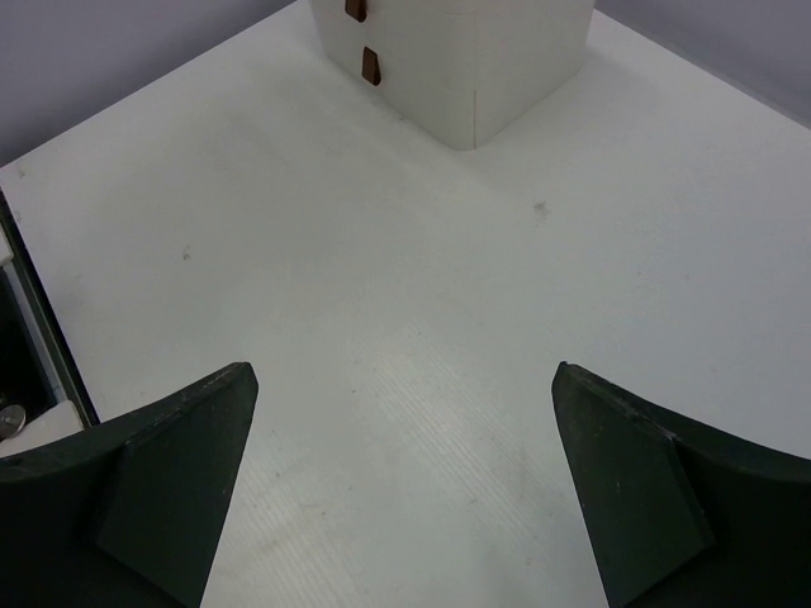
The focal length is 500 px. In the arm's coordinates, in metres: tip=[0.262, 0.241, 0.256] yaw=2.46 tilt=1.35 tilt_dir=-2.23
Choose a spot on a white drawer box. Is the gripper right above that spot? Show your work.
White drawer box: pixel (463, 66)
Spot straight below the gripper: (444, 489)
Offset right in the picture ≈ 0.037 m
Offset up in the picture ≈ 0.331 m
Picture right, in the arm's axes = (cos(yaw), sin(yaw)) = (cos(2.46), sin(2.46)) = (-0.777, 0.630)
Picture up, in the arm's axes = (-sin(yaw), cos(yaw)) = (-0.630, -0.777)
Move = offset right × picture right + offset up × picture up = 0.037 × (-0.777, 0.630) + 0.331 × (-0.630, -0.777) = (-0.237, -0.234) m
Goal = tip + move = (0.262, 0.241) + (-0.237, -0.234) = (0.025, 0.007) m
Length of the move = √((-0.237)² + (-0.234)²) = 0.333 m
Lined up (within 0.02 m)? 0.333 ≥ 0.02, so no
